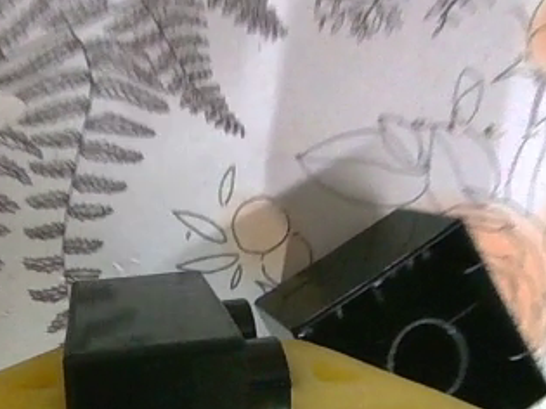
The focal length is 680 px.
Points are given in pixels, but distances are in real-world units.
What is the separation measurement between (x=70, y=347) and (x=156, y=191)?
0.151ft

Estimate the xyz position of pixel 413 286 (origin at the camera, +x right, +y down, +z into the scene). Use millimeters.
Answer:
(21, 12, 107)

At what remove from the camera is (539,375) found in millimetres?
115

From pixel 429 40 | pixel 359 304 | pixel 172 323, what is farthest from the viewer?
pixel 429 40

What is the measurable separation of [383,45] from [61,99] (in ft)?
0.20

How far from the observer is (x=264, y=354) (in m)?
0.08

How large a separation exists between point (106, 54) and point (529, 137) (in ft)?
0.27

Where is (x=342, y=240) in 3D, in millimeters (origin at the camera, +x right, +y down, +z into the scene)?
(12, 6, 127)

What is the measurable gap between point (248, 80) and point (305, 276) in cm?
3.6

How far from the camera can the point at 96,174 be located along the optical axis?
0.366 ft

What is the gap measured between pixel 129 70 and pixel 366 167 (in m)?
0.05

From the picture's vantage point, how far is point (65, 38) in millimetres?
108

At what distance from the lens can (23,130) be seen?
0.11m

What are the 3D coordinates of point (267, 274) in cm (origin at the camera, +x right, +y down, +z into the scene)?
(-0.1, 1.2, 12.3)

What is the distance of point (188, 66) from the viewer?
115 mm

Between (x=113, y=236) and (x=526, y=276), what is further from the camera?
(x=526, y=276)

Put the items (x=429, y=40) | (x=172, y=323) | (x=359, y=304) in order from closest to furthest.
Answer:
1. (x=172, y=323)
2. (x=359, y=304)
3. (x=429, y=40)

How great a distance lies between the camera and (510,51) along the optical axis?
5.34 inches

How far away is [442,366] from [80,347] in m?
0.06

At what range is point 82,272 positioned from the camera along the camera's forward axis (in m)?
0.11

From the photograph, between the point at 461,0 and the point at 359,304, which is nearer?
the point at 359,304

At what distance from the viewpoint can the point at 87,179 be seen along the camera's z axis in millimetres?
111
